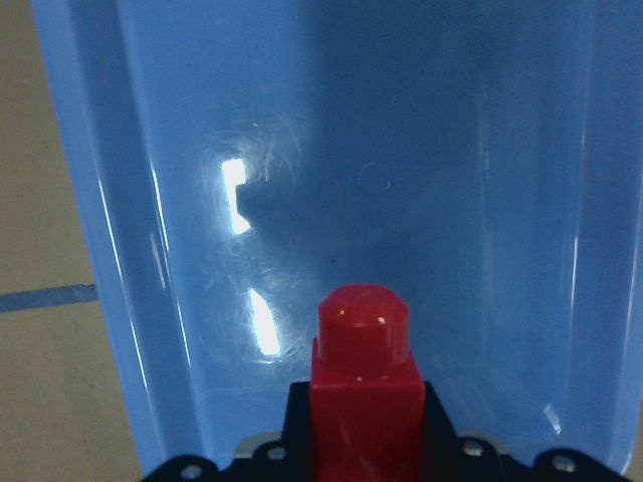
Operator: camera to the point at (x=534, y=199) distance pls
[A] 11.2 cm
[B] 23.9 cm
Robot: [B]
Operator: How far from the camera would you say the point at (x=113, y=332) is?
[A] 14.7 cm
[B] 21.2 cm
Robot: [B]
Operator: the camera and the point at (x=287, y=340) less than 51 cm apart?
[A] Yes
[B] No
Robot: [A]
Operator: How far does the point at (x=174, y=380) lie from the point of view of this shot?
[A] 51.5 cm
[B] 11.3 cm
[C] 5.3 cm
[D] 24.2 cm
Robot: [D]
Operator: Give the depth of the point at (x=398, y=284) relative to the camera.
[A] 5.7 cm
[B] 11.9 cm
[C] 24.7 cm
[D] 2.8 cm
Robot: [C]
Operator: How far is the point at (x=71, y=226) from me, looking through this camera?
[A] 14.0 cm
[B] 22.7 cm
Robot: [B]
